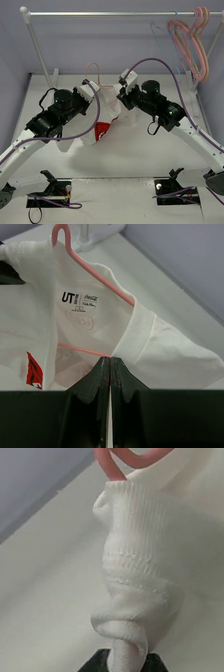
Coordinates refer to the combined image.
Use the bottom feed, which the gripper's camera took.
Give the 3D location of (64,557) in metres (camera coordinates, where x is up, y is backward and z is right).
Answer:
(0.002, -0.610, -0.065)

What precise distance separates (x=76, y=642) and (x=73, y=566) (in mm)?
112

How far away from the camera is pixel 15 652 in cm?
56.8

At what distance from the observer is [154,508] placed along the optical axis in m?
0.118

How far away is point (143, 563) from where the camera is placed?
0.116 metres

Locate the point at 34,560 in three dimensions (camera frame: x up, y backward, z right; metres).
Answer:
(-0.003, -0.629, -0.109)

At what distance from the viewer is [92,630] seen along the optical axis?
0.537 m

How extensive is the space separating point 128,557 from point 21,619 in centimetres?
49.7

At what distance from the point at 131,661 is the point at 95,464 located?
0.584m

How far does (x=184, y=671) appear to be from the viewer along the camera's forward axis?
15.4cm

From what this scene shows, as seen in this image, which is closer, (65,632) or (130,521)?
(130,521)

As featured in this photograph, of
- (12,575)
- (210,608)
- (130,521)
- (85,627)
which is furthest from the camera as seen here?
(12,575)

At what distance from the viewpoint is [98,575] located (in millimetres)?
573

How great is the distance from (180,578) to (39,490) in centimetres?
59.5

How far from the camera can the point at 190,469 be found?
178mm

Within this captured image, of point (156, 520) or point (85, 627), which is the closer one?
point (156, 520)

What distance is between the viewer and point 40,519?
0.664 metres
